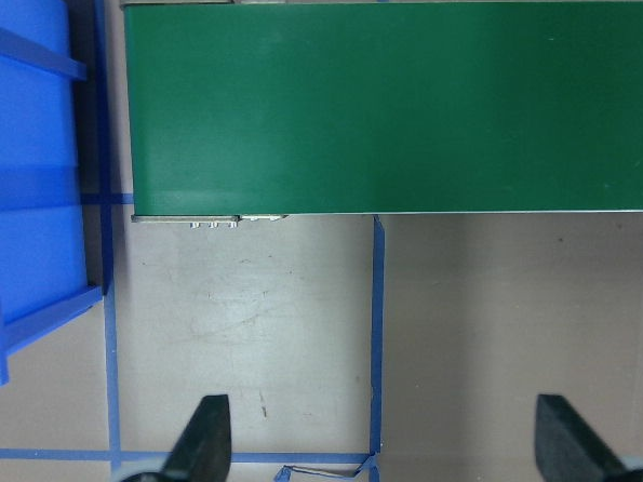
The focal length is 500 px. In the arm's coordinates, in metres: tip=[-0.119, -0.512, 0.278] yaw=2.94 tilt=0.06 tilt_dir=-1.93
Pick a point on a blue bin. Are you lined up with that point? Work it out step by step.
Blue bin: pixel (44, 290)
Where the gripper would land: (362, 270)
Offset right in the picture ≈ -0.242 m
Offset up in the picture ≈ 0.000 m
Picture right, in the arm's axes = (cos(yaw), sin(yaw)) = (cos(2.94), sin(2.94)) = (-0.980, 0.200)
Picture up, in the arm's axes = (-sin(yaw), cos(yaw)) = (-0.200, -0.980)
Move = offset right · picture right + offset up · picture up = -0.242 · (-0.980, 0.200) + 0.000 · (-0.200, -0.980) = (0.237, -0.048) m
Goal = tip + move = (-0.119, -0.512) + (0.237, -0.048) = (0.118, -0.560) m
Distance to move = √(0.237² + (-0.048)²) = 0.242 m
Lined up (within 0.02 m)? 0.242 ≥ 0.02, so no
